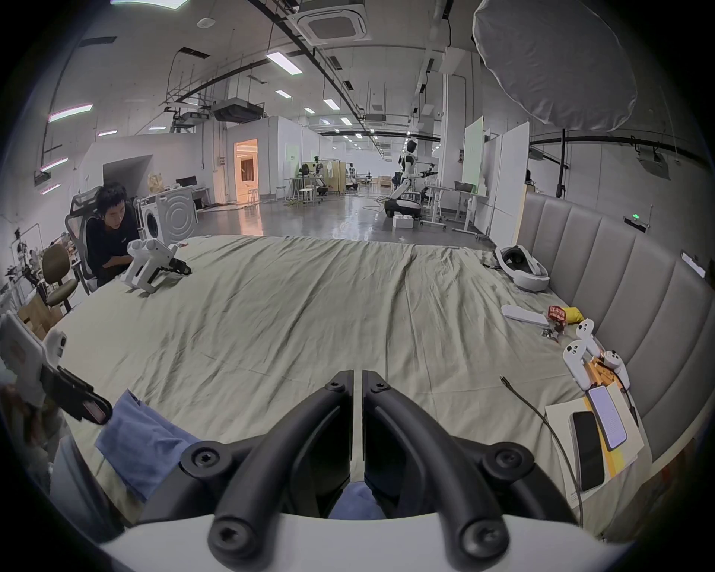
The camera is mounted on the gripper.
Query: Would the spot at pixel (x=408, y=293) be farther from the viewpoint than the spot at pixel (x=378, y=195)?
Result: No.
Query: Would the spot at pixel (x=489, y=365) be farther from the viewpoint than the spot at pixel (x=378, y=217)?
Result: No.
Query: Would the spot at pixel (x=243, y=137) be farther from the viewpoint than the spot at pixel (x=250, y=301)?
Result: Yes.
Query: Is the spot at pixel (x=258, y=194) at less than 10 m from the camera?
Result: Yes.
